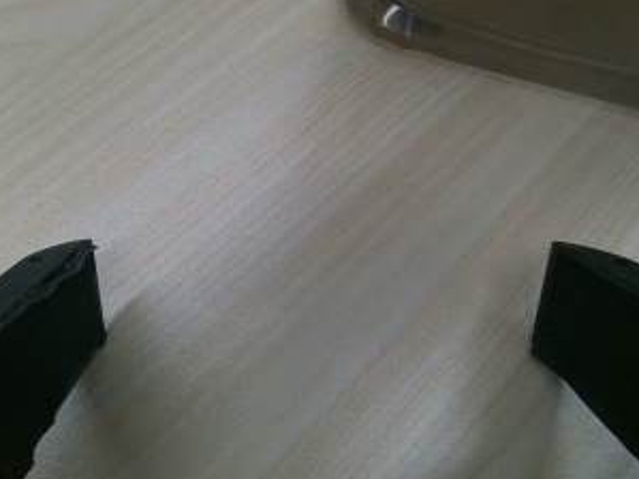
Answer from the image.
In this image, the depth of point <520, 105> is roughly 0.136 m.
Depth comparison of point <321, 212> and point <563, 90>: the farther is point <563, 90>.
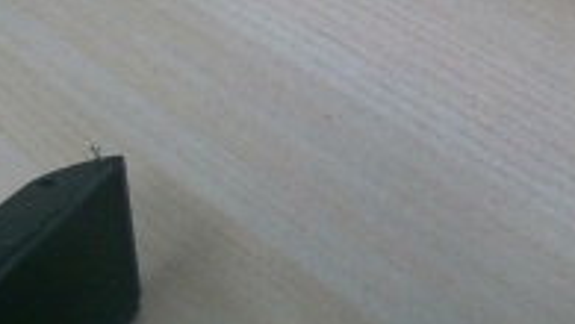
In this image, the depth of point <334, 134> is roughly 0.114 m.
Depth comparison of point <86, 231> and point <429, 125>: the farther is point <429, 125>.
